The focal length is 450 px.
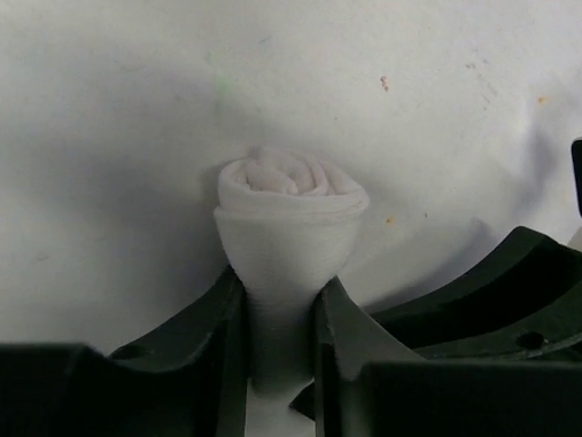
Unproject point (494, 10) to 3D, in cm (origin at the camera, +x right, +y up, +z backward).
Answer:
(8.5, 8.7, -18.4)

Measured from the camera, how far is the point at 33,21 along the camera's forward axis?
0.104m

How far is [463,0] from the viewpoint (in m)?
0.173

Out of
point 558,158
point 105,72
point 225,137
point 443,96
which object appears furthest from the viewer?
point 558,158

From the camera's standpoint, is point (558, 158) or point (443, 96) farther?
point (558, 158)

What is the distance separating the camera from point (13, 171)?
0.362ft

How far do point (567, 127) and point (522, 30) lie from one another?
0.075m

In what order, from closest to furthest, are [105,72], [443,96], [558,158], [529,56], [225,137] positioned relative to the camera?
1. [105,72]
2. [225,137]
3. [443,96]
4. [529,56]
5. [558,158]

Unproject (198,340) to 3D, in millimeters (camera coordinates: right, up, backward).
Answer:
(-17, -22, -83)

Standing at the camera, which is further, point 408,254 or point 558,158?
point 558,158

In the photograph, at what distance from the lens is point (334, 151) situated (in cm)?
16.1

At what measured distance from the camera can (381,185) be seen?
0.587ft

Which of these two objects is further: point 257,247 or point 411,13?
point 411,13

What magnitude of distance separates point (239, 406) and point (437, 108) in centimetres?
13.7

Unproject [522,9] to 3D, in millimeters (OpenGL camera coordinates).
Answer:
(103, 92, -194)

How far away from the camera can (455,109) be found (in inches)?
7.44

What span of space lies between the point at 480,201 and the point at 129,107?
17.0 cm

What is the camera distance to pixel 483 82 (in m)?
0.194

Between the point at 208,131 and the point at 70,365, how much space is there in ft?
0.337

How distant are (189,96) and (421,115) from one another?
0.096 metres

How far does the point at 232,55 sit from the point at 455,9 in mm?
97

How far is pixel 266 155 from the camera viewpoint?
14.4 cm

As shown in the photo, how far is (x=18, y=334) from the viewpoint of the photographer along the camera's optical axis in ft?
0.401
